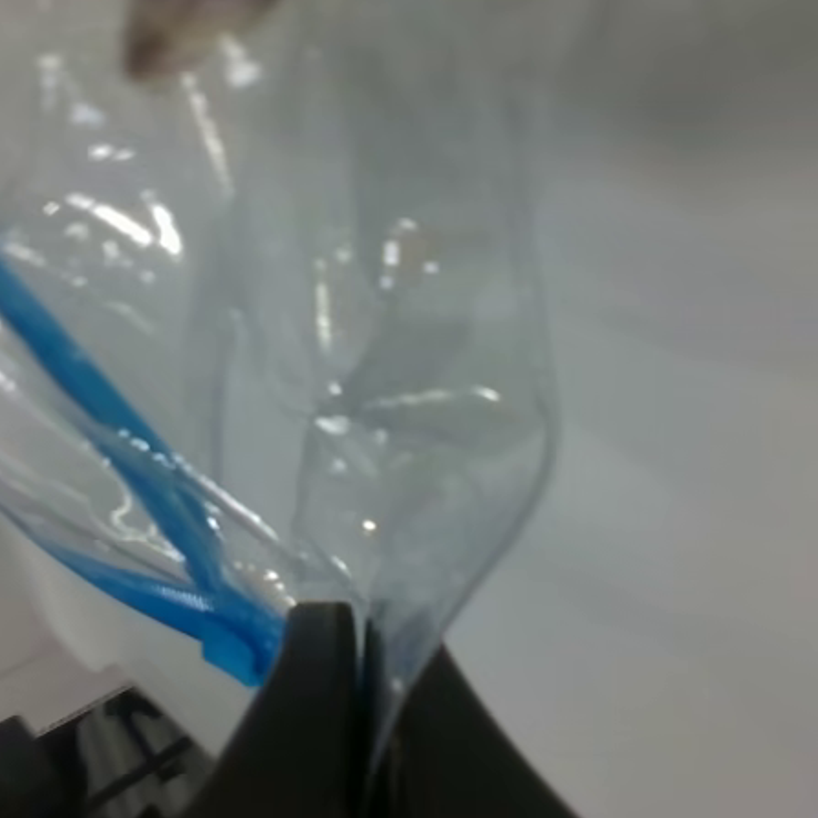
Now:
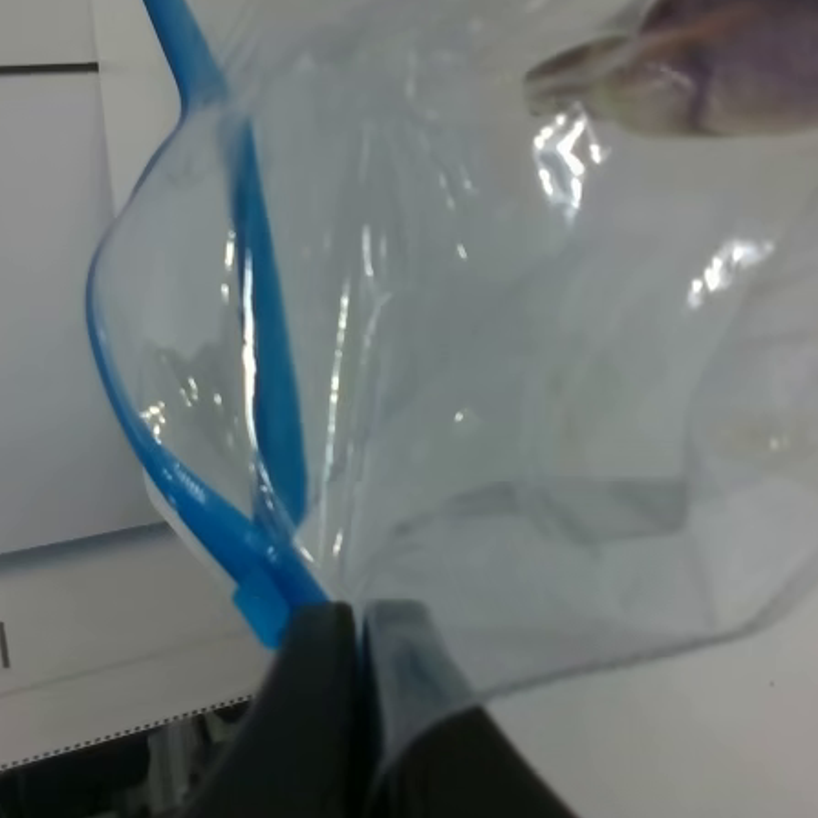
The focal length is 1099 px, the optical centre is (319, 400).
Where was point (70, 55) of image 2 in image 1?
out of view
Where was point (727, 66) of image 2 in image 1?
out of view
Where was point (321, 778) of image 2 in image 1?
on the gripper
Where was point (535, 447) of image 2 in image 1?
[91, 344]
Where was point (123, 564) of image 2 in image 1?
out of view
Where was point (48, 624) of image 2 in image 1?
out of view
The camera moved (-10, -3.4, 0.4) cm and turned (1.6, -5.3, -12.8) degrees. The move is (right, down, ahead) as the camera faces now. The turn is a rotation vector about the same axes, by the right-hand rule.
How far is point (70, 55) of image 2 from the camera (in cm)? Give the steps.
Same point in image 1: out of view, so can't triangulate
Depth ≈ 82.6 cm
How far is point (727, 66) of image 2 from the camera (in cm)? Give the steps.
Same point in image 1: out of view, so can't triangulate
Depth ≈ 27.3 cm
